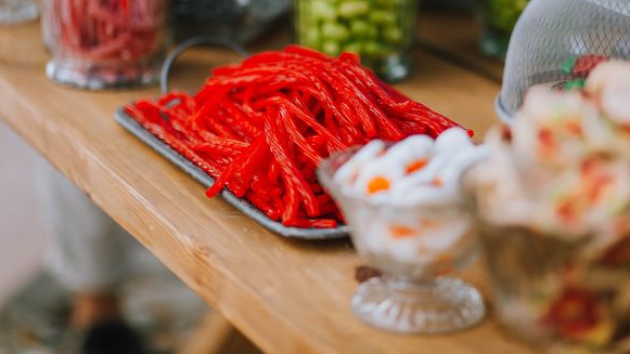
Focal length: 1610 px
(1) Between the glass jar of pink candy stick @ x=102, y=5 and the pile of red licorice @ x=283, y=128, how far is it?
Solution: Around 39.5 centimetres.
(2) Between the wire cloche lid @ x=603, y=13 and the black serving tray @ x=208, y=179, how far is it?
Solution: Around 35.2 centimetres.
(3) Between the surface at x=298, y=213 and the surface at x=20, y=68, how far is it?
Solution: Around 56.1 centimetres.
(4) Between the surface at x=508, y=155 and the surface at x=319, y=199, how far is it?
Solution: Around 26.6 centimetres.
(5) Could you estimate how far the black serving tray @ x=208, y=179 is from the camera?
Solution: I'd estimate 134.1 centimetres.
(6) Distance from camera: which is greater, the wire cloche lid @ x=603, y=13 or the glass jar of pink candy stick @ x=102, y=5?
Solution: It's the glass jar of pink candy stick.
